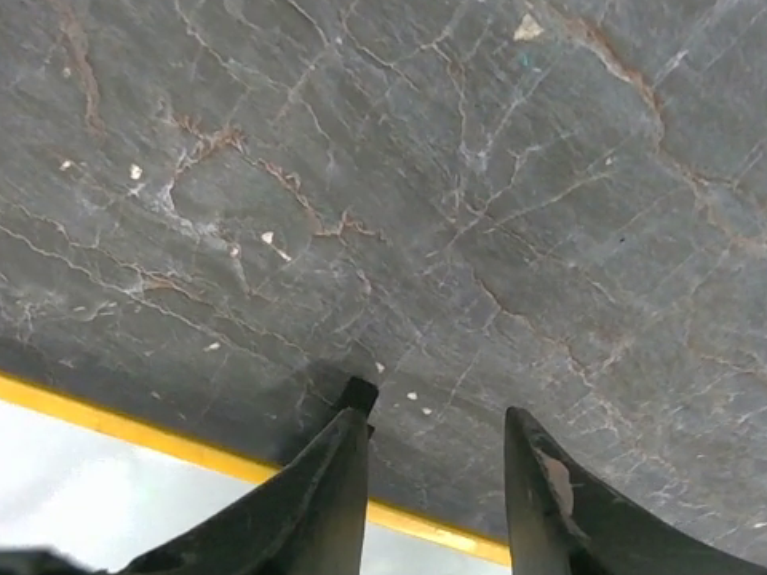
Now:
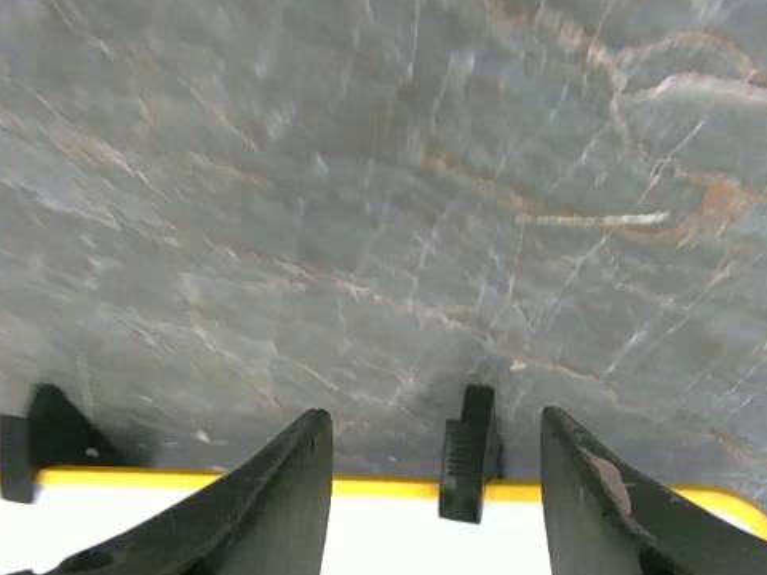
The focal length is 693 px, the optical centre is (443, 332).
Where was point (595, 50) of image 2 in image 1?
out of view
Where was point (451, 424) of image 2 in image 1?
moved
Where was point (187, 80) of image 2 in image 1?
out of view
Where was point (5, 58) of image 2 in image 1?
out of view
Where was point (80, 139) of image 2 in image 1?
out of view
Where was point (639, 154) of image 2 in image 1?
out of view
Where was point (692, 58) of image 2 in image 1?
out of view
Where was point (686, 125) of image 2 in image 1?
out of view
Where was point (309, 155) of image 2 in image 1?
out of view
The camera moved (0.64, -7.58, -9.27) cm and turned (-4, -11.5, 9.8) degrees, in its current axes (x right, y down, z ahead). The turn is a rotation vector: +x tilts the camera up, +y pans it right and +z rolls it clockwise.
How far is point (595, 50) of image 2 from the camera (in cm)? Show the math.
Same point in image 1: out of view, so can't triangulate
Depth ≈ 13.1 cm
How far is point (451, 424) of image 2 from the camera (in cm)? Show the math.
Same point in image 1: it moved, so can't triangulate
Depth ≈ 20.9 cm
